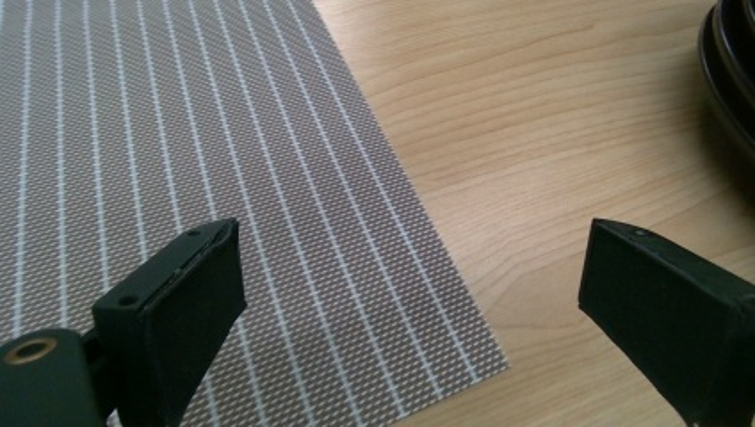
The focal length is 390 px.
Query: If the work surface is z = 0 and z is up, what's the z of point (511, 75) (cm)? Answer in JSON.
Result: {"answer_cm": 0.0}
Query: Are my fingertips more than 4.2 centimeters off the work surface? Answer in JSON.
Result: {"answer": false}
